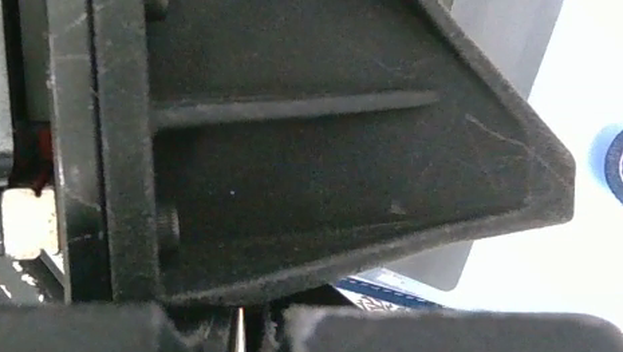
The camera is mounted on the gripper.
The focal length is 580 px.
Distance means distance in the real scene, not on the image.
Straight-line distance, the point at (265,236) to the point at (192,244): 0.4 inches.
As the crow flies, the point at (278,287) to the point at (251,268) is 0.2 inches.
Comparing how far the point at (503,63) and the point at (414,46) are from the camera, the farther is the point at (503,63).
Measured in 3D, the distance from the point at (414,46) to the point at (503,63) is 3.2 inches.
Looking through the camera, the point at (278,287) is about 3.1 inches away.
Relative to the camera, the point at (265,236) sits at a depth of 3.4 inches.
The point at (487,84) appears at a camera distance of 3.7 inches.
